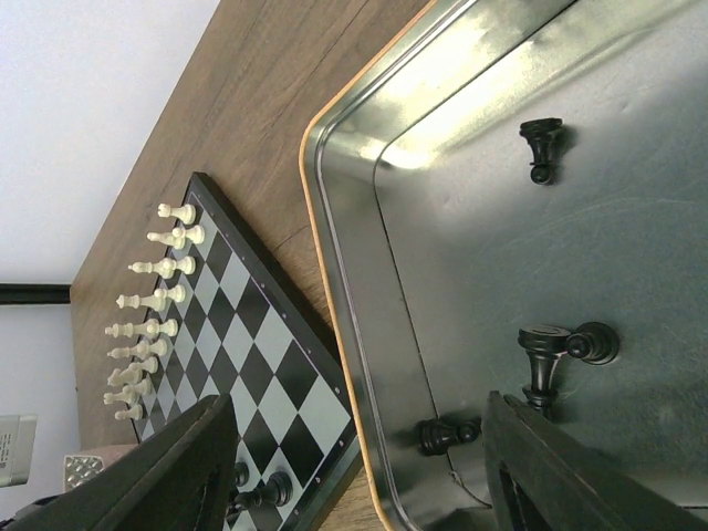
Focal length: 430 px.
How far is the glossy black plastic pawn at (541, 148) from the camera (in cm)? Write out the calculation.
Actual size ≈ 2.5 cm
Opposite edges: (541, 120), (541, 184)
Size in the image = 184 − 120 = 64 px
Depth = focal length × actual size ÷ size in the image = 430 × 2.5 ÷ 64 = 16.8 cm
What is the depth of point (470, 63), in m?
0.186
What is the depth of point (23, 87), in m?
0.448
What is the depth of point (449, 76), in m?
0.191
